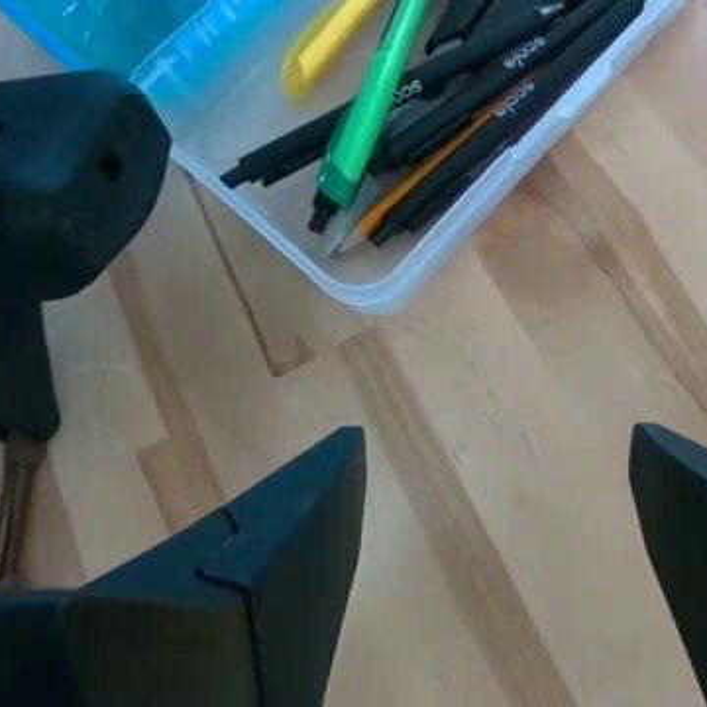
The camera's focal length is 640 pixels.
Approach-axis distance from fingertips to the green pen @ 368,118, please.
134 mm

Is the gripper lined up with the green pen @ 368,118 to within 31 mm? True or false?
false

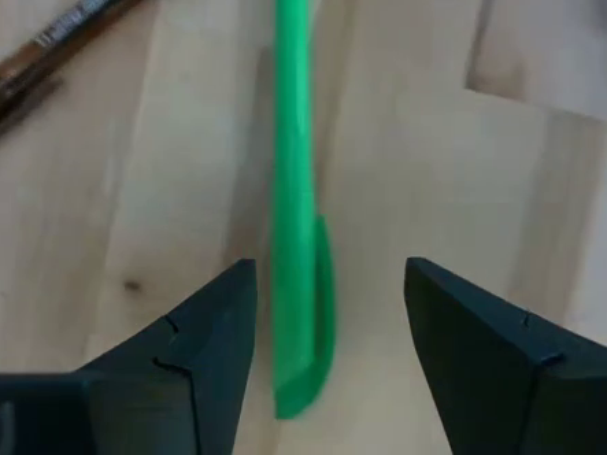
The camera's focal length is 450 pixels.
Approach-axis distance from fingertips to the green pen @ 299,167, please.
18 mm

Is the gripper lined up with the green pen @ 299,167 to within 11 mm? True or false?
false

